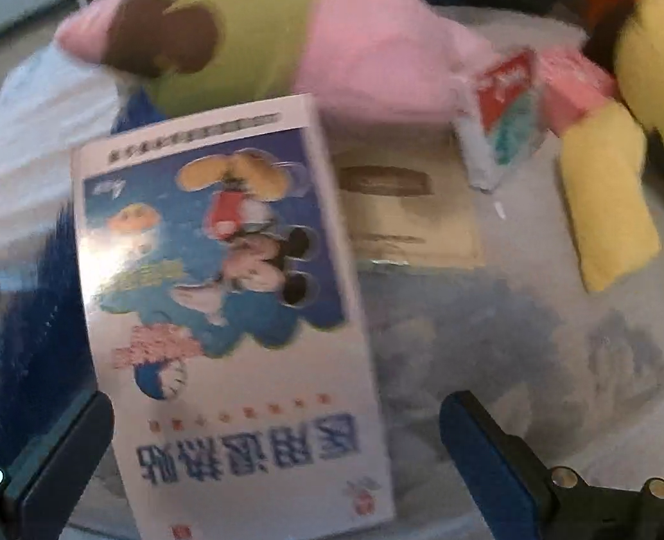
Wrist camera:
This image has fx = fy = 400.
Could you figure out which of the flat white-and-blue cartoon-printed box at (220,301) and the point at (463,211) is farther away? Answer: The point at (463,211)
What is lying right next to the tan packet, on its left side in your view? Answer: A white and blue box with a cartoon mouse on it is next to the tan packet.
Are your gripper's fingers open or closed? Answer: The gripper's fingers are open, with a wide gap between them.
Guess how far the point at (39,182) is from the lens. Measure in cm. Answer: 22.9 cm
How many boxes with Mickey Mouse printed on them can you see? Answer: One.
